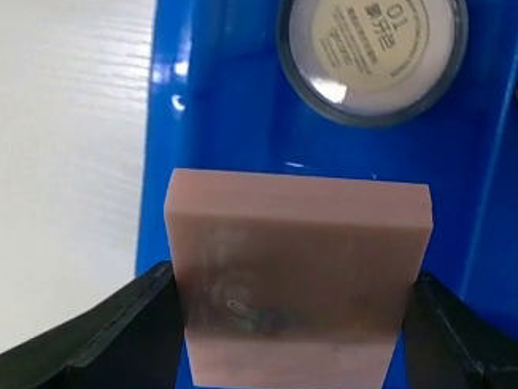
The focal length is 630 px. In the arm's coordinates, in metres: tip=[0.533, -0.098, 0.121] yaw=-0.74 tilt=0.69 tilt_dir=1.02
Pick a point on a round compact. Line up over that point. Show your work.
Round compact: pixel (372, 26)
Going straight down, the gripper lands at: (290, 280)
Offset right in the picture: about 0.014 m
Offset up in the picture: about 0.064 m
Picture right, in the arm's axes = (cos(yaw), sin(yaw)) = (cos(-0.74), sin(-0.74)) = (0.738, -0.674)
Picture up, in the arm's axes = (-sin(yaw), cos(yaw)) = (0.674, 0.738)
Move = offset right * picture right + offset up * picture up = 0.014 * (0.738, -0.674) + 0.064 * (0.674, 0.738) = (0.053, 0.038) m
New position = tip + move = (0.533, -0.098) + (0.053, 0.038) = (0.586, -0.060) m
Distance to move = sqrt(0.053^2 + 0.038^2) = 0.065 m
Already lined up (within 0.02 m)? 0.065 >= 0.02, so no
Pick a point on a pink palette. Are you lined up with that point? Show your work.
Pink palette: pixel (296, 261)
Going straight down, the gripper lands at: (290, 280)
Offset right in the picture: about 0.005 m
Offset up in the picture: about 0.010 m
Picture right, in the arm's axes = (cos(yaw), sin(yaw)) = (cos(-0.74), sin(-0.74)) = (0.738, -0.674)
Picture up, in the arm's axes = (-sin(yaw), cos(yaw)) = (0.674, 0.738)
Move = offset right * picture right + offset up * picture up = 0.005 * (0.738, -0.674) + 0.010 * (0.674, 0.738) = (0.010, 0.004) m
New position = tip + move = (0.533, -0.098) + (0.010, 0.004) = (0.543, -0.094) m
Distance to move = sqrt(0.010^2 + 0.004^2) = 0.011 m
Lined up (within 0.02 m)? 0.011 < 0.02, so yes
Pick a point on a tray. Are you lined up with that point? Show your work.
Tray: pixel (164, 126)
Going straight down, the gripper lands at: (290, 280)
Offset right in the picture: about -0.037 m
Offset up in the picture: about 0.035 m
Picture right, in the arm's axes = (cos(yaw), sin(yaw)) = (cos(-0.74), sin(-0.74)) = (0.738, -0.674)
Picture up, in the arm's axes = (-sin(yaw), cos(yaw)) = (0.674, 0.738)
Move = offset right * picture right + offset up * picture up = -0.037 * (0.738, -0.674) + 0.035 * (0.674, 0.738) = (-0.004, 0.051) m
New position = tip + move = (0.533, -0.098) + (-0.004, 0.051) = (0.529, -0.047) m
Distance to move = sqrt((-0.004)^2 + 0.051^2) = 0.051 m
Lined up (within 0.02 m)? 0.051 >= 0.02, so no
